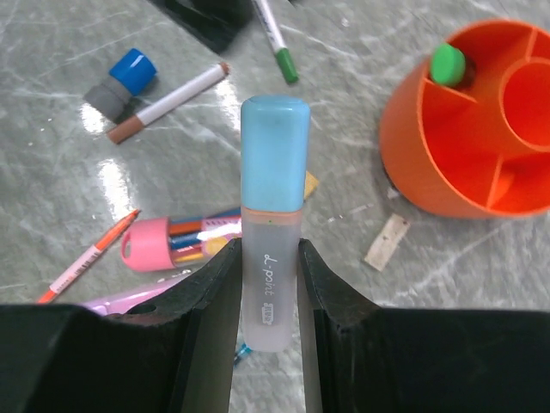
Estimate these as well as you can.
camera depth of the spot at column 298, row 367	30.7 cm.
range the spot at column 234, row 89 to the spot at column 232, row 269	24.7 cm.
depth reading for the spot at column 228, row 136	31.3 cm.
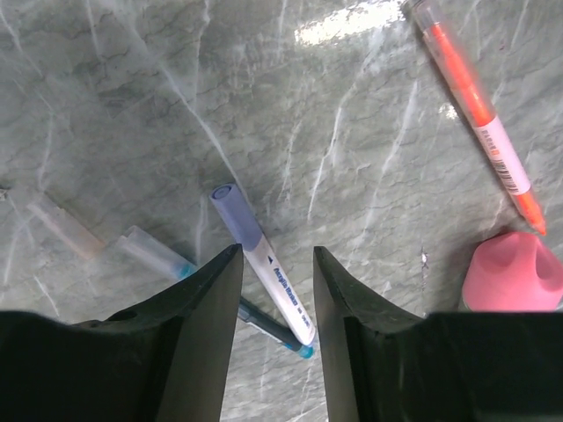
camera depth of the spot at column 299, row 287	19.5 cm.
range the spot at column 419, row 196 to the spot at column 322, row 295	8.5 cm.
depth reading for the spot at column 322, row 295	10.8 cm.
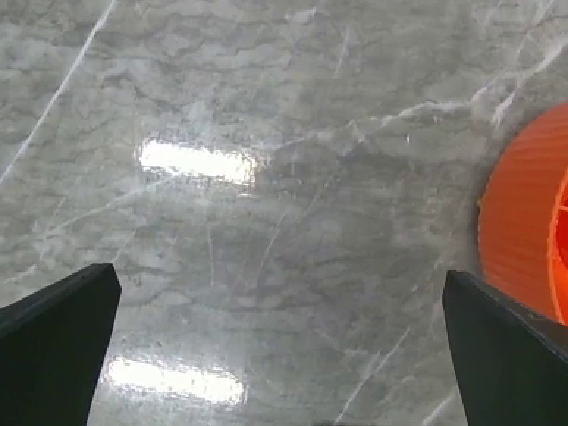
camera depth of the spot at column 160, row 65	31.5 cm.
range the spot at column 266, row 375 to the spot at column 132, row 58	19.1 cm.
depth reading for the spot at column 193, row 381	32.6 cm.
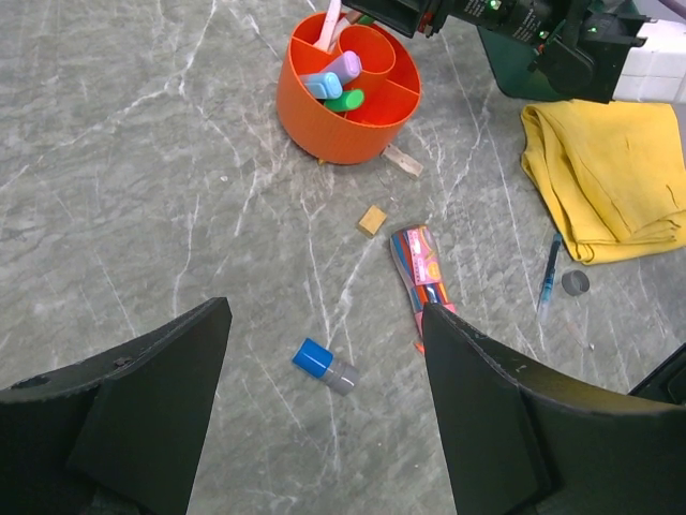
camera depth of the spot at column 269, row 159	47.3 cm.
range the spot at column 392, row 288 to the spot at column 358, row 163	15.9 cm.
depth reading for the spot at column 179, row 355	10.6 cm.
